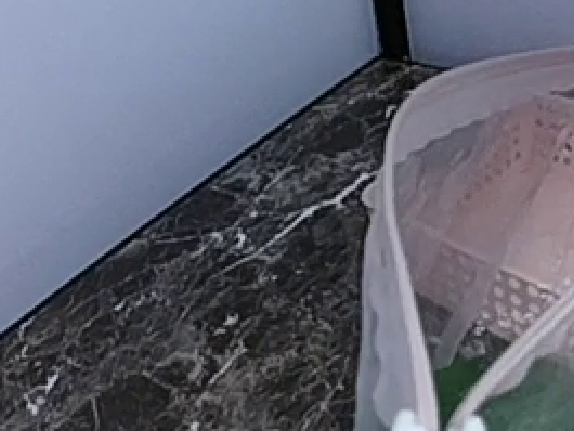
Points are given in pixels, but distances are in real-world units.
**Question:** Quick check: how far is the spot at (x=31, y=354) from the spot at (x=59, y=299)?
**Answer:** Roughly 6.9 cm.

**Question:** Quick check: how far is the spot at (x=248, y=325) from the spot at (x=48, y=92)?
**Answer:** Roughly 27.8 cm.

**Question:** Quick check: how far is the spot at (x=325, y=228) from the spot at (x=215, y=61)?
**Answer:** Roughly 23.7 cm.

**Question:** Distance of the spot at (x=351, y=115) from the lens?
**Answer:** Roughly 83.5 cm.

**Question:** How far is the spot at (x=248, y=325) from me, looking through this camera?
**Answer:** Roughly 59.3 cm.

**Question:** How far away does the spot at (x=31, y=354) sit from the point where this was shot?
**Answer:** Roughly 61.3 cm.

